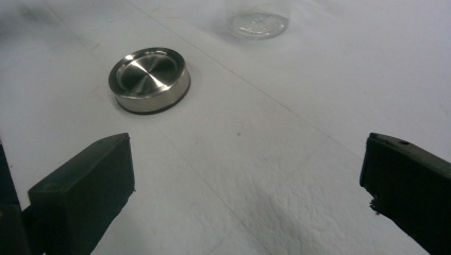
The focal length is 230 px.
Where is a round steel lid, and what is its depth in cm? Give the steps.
Location: (149, 79)
Edges: (115, 94), (187, 66)
Size in the image = sqrt((187 - 115)^2 + (94 - 66)^2) = 77 px
Real size ≈ 6.7 cm
Distance from the camera = focal length * real size / size in the image = 230 * 6.7 / 77 = 20.0 cm
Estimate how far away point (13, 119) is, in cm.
21.5
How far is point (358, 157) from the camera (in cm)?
16.6
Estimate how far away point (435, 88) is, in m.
0.20
